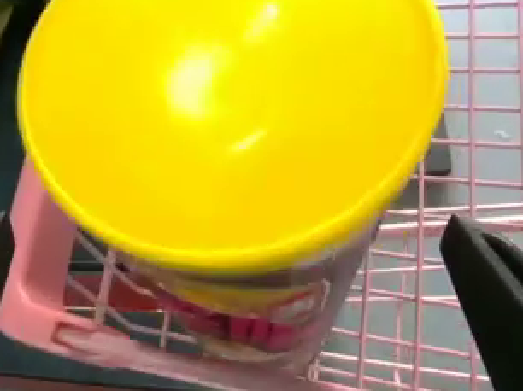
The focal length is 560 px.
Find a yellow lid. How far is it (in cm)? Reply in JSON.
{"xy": [231, 87], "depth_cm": 8.9}
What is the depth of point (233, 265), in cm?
8.4
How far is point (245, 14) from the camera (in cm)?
9.1
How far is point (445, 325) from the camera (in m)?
0.849
